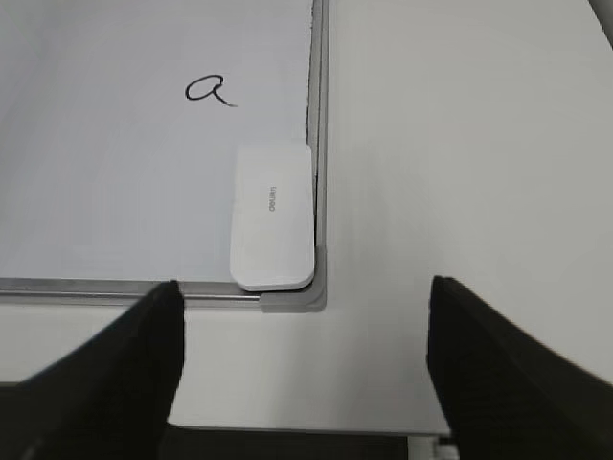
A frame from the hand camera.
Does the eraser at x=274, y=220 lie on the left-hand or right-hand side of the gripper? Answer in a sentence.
For the eraser at x=274, y=220, it's left.
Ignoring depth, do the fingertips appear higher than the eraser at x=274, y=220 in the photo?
No.
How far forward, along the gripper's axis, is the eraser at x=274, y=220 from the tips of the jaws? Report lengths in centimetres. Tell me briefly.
Something like 21cm.
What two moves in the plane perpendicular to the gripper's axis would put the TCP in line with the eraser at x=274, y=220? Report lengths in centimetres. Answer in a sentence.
You'd move 2cm left and 8cm down.
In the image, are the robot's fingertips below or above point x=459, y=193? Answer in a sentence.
The robot's fingertips appear below point x=459, y=193 in the image.
